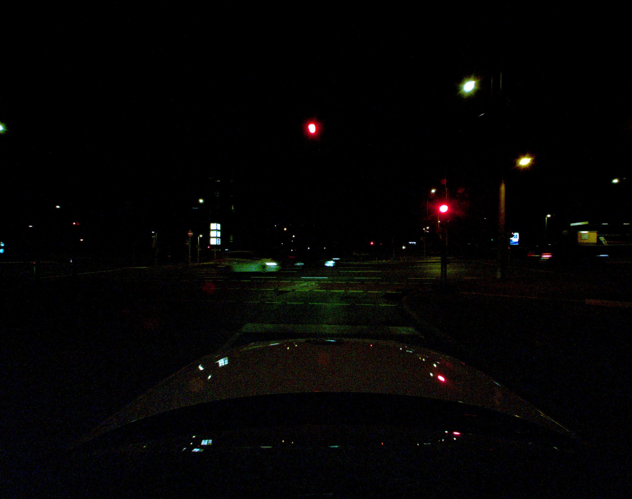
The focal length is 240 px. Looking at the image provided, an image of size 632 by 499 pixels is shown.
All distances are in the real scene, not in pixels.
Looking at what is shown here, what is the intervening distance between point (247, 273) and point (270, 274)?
83.1 inches

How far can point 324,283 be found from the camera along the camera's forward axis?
1086cm

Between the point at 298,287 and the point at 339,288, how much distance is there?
1.74 meters

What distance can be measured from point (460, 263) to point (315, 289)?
17089mm

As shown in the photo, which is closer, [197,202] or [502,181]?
[502,181]

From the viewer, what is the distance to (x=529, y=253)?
18.1 m

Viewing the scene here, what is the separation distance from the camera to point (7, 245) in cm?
5639

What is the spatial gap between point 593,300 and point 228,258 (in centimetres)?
1636

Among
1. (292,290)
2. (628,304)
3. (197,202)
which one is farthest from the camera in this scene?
(197,202)

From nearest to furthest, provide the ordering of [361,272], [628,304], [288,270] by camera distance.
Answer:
[628,304], [361,272], [288,270]

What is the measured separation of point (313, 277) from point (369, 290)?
16.0ft

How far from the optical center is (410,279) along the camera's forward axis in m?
12.6

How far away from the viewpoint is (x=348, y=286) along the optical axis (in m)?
10.1

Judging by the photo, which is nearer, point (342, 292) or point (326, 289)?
point (342, 292)

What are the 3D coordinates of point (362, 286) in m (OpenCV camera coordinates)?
(1.81, 1.63, 10.08)

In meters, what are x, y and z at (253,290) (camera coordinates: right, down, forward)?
(-2.58, 1.62, 9.09)

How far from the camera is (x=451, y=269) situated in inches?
676

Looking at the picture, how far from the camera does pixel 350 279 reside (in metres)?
12.6

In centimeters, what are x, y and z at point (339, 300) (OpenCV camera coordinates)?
(60, 161, 739)

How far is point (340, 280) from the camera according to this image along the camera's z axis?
478 inches

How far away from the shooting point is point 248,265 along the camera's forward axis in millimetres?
15634

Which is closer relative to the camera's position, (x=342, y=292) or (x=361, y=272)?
(x=342, y=292)

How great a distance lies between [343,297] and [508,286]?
21.1 feet
